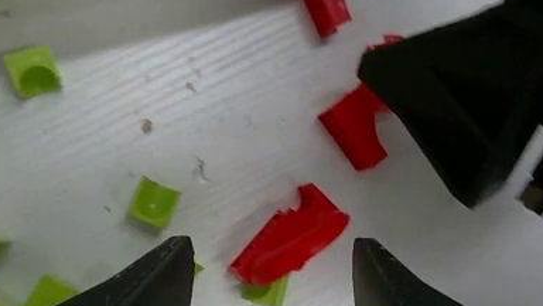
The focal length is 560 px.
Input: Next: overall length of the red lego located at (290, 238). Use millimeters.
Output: 47
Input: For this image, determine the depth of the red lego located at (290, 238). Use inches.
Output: 8.4
